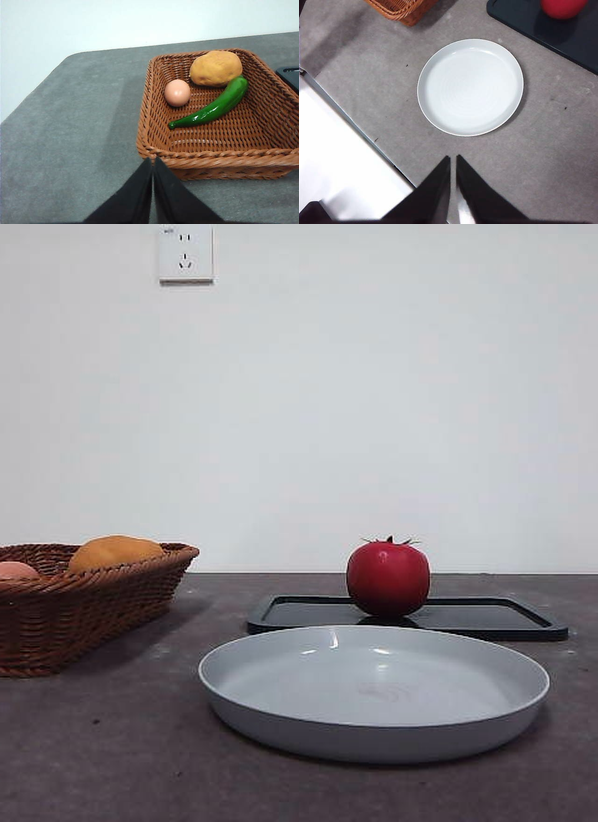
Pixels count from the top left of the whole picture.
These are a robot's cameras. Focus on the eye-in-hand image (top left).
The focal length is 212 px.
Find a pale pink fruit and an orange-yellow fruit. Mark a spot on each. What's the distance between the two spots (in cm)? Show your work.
Pale pink fruit: pixel (177, 92), depth ≈ 33.7 cm
Orange-yellow fruit: pixel (216, 68), depth ≈ 36.2 cm
Gap in the image plane ≈ 8.1 cm
Depth gap = 36.2 - 33.7 = 2.5 cm
Distance = sqrt(gap in the image plane^2 + depth gap^2) = sqrt(8.1^2 + 2.5^2) = 8.5 cm
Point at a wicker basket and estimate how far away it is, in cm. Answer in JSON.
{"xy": [219, 159], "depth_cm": 19.3}
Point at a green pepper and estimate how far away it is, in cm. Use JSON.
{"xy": [212, 106], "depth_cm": 31.2}
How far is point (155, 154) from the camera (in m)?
0.204
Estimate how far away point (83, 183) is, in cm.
25.9
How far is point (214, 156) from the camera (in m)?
0.196
